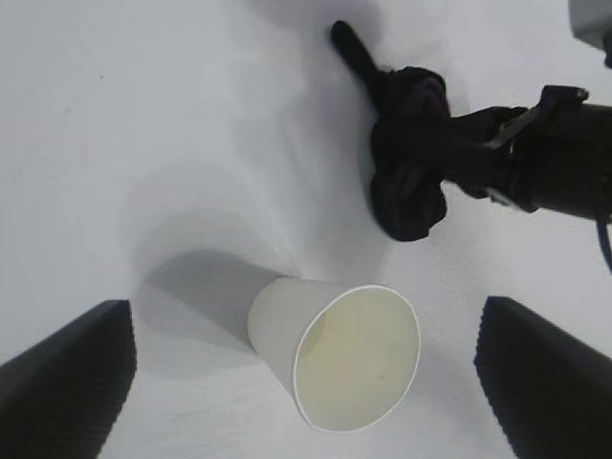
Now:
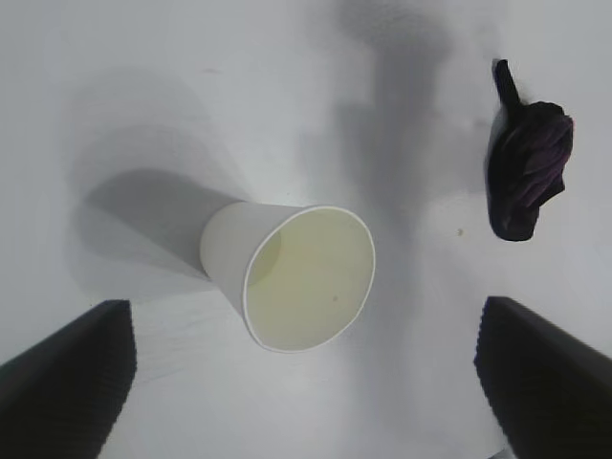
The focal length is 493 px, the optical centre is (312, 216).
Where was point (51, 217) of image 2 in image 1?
[114, 298]
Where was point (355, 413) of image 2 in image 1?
out of view
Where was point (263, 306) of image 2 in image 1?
[310, 382]
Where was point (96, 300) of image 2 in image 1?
[151, 376]
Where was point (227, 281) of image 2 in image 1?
[277, 360]
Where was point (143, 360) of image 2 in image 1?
[194, 436]
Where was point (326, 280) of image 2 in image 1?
[372, 356]
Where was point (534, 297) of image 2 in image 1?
hidden
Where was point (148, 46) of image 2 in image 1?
[205, 139]
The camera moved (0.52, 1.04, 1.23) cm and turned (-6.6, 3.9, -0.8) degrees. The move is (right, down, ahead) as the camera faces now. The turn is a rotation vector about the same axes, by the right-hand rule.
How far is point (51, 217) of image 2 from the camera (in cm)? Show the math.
Match in image 1: (114, 298)
Lens distortion: small
With the camera's turn undone = (114, 298) rotated by (6.6, -3.9, 0.8) degrees = (76, 239)
Shift in x = 76 - 51 = 25 px
Pixels from centre = 76 - 312 = -236 px
Depth = (focal length * move right - pixels from centre * move ahead) / shift = (493 * 0.52 - (-236) * 1.23) / 25 = (256.36 - (-290.28)) / 25 = 546.64 / 25 = 21.9 cm
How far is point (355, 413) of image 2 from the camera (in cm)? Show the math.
Match in image 1: out of view, so can't triangulate
Depth ≈ 35.2 cm
